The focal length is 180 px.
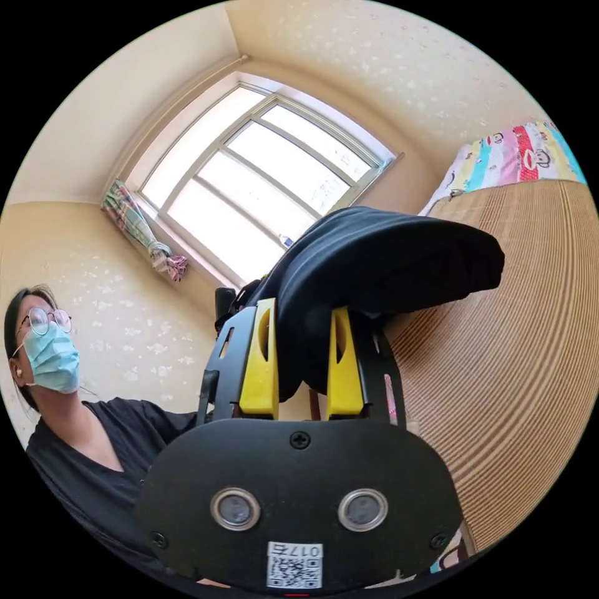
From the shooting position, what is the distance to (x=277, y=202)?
156.9cm

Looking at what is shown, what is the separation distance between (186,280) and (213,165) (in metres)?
1.268

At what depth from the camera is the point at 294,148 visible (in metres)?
1.414

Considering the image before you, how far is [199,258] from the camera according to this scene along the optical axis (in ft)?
4.933

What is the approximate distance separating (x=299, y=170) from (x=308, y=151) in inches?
9.64

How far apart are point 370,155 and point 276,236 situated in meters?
1.353

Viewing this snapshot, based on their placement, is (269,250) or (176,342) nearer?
(176,342)

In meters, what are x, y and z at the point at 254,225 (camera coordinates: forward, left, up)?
(1.595, 0.451, 0.784)

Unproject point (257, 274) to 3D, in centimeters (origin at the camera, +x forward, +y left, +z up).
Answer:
(168.7, 42.1, 30.6)

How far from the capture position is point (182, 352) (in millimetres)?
1031

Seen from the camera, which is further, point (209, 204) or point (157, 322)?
point (209, 204)

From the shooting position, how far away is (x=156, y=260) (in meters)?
1.239

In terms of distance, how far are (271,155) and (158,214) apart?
141.3cm

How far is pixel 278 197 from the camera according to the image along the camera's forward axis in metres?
1.555

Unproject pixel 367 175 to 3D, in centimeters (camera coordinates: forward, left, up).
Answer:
(145.4, -69.9, 135.1)

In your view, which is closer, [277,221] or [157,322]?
[157,322]

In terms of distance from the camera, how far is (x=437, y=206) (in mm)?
739

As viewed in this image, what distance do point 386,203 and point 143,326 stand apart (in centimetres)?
217.8

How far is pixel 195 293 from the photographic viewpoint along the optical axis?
59.93 inches

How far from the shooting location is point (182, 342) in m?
1.095

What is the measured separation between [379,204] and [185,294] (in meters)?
2.022
